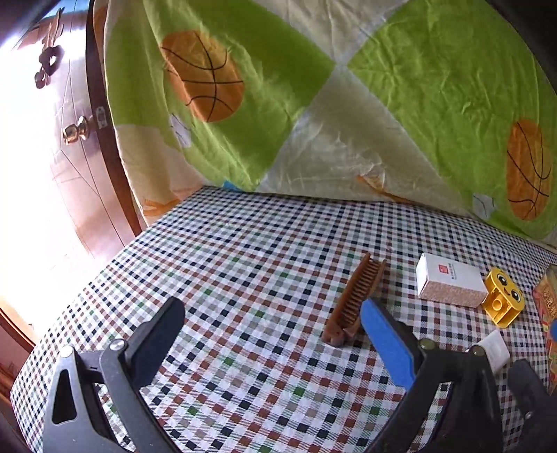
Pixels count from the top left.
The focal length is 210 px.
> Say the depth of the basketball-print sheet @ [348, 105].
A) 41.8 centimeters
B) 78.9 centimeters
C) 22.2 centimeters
C
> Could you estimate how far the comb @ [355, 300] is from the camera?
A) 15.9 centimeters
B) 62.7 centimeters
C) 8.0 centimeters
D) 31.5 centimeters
A
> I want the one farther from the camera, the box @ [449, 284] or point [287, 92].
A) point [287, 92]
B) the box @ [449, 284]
A
